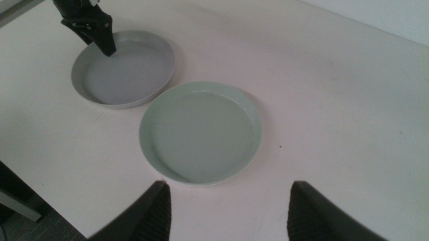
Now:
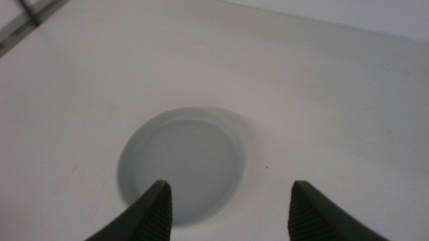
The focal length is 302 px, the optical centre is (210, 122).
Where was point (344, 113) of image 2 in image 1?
[361, 109]
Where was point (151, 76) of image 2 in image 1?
[182, 47]
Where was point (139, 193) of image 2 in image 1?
[157, 150]
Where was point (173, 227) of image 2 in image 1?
[185, 185]
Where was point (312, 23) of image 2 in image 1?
[344, 21]
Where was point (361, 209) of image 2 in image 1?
[363, 197]
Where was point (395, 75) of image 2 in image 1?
[415, 83]
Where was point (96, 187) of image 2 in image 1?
[117, 138]
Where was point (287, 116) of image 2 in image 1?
[307, 104]
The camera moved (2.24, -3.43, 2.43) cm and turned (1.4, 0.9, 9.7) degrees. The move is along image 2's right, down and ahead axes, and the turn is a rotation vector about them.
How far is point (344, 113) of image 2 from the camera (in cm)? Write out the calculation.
Match in image 1: (361, 109)
Lens distortion: small
Corrected for the turn = (361, 109) rotated by (-1.4, -0.9, -9.7) degrees = (351, 92)
Parallax in y = 92 - 113 = -21 px
Pixels from centre = 92 - 122 = -30 px
Depth = (focal length * move down - pixels from centre * move ahead) / parallax = (302 * (-3.43) - (-30) * 2.43) / (-21) = (-1035.86 - (-72.9)) / (-21) = -962.96 / (-21) = 45.9 cm
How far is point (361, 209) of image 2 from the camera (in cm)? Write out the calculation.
Match in image 1: (363, 197)
Lens distortion: small
Corrected for the turn = (363, 197) rotated by (-1.4, -0.9, -9.7) degrees = (369, 178)
Parallax in y = 178 - 209 = -31 px
Pixels from centre = 178 - 122 = 56 px
Depth = (focal length * move down - pixels from centre * move ahead) / parallax = (302 * (-3.43) - 56 * 2.43) / (-31) = (-1035.86 - 136.08) / (-31) = -1171.94 / (-31) = 37.8 cm
